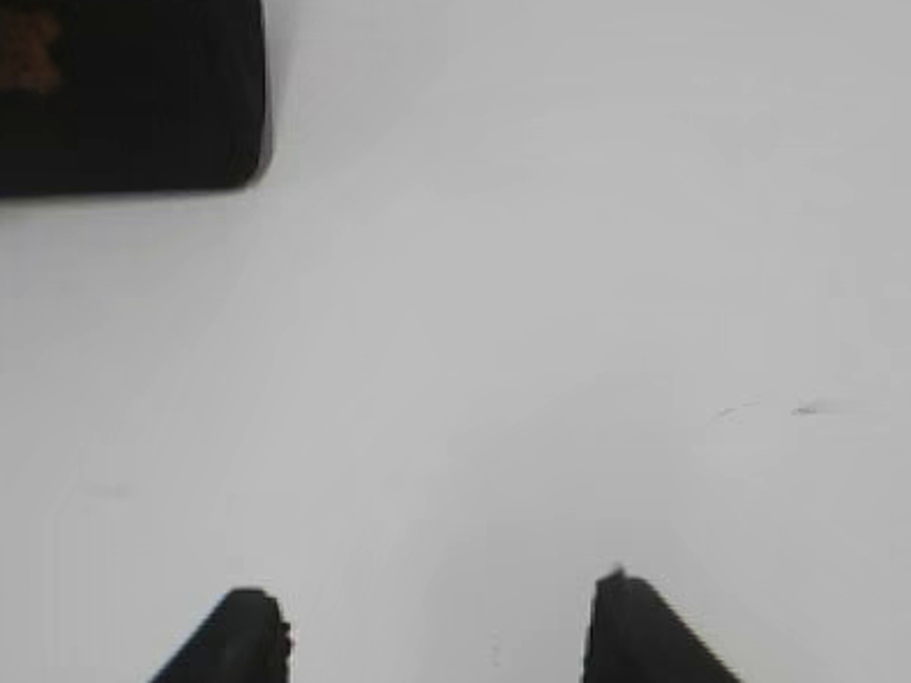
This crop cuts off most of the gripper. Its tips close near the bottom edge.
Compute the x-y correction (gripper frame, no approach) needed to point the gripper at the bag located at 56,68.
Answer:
left: 12.7 cm / up: 2.8 cm
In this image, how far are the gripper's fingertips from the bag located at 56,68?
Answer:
33.9 cm
